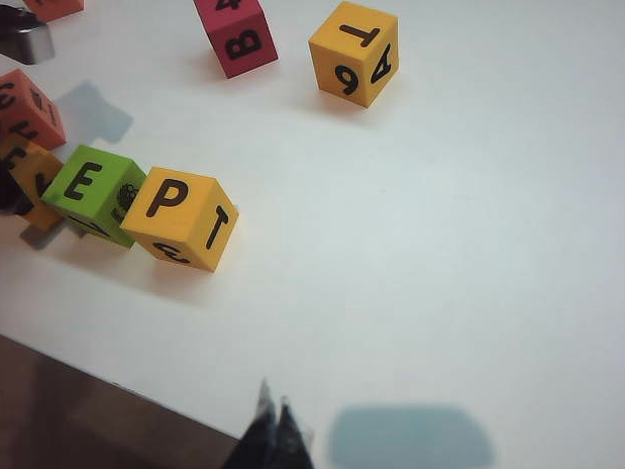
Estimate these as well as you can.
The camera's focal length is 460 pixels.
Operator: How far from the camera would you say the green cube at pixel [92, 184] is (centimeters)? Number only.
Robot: 32.8
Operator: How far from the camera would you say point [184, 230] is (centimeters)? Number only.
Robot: 29.5
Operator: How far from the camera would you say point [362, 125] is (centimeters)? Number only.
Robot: 37.1
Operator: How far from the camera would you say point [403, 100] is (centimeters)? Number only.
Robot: 37.5
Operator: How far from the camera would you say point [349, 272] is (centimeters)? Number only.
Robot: 31.5
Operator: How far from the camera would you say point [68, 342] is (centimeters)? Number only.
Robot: 33.0
